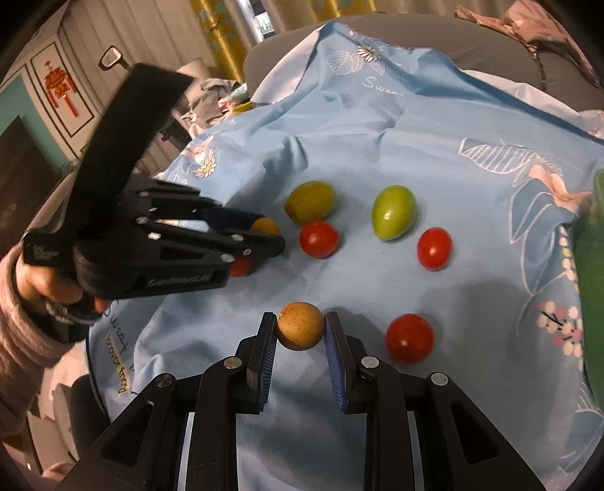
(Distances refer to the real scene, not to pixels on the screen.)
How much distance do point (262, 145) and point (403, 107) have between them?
23.3 centimetres

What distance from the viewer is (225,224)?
179 mm

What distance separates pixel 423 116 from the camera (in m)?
0.259

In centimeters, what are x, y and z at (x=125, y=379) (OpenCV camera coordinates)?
(-16.6, 11.4, 15.2)

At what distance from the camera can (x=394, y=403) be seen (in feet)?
0.178

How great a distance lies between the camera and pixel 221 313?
6.78 inches

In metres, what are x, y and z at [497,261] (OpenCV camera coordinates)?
(0.143, 0.002, 0.124)

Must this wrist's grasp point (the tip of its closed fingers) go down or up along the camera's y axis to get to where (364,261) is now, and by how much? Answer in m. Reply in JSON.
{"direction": "up", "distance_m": 0.035}

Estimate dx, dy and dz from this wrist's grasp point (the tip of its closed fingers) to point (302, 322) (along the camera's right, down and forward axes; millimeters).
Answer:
(0, -7, -23)

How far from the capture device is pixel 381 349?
12.3cm

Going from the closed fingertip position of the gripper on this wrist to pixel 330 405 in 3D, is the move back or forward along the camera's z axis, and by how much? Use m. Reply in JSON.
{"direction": "back", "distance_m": 0.020}

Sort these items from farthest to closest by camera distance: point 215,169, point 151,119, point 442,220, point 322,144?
point 215,169 → point 322,144 → point 442,220 → point 151,119

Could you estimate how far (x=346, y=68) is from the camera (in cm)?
36.1

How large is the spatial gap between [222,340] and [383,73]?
0.532 m

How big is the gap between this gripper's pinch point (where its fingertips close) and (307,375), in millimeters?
33

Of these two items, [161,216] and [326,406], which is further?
[161,216]

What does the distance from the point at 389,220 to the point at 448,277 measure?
57mm

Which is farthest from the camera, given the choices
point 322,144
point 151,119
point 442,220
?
point 322,144

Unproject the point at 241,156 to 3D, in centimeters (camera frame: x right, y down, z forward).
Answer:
(-7.9, -13.7, 28.4)

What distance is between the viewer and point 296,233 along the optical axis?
0.200m

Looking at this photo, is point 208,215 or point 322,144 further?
point 322,144

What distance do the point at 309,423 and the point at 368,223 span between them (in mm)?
150

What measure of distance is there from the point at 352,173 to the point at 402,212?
9.8 centimetres

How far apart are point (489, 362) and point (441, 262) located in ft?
0.234

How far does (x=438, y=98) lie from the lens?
0.305 m

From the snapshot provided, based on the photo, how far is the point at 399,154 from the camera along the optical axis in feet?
0.668
